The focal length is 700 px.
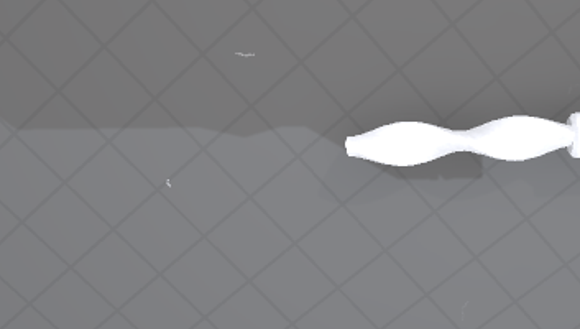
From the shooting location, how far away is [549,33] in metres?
0.133

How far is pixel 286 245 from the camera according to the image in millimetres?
156

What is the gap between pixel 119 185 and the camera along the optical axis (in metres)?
0.158

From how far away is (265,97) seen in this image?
0.147m
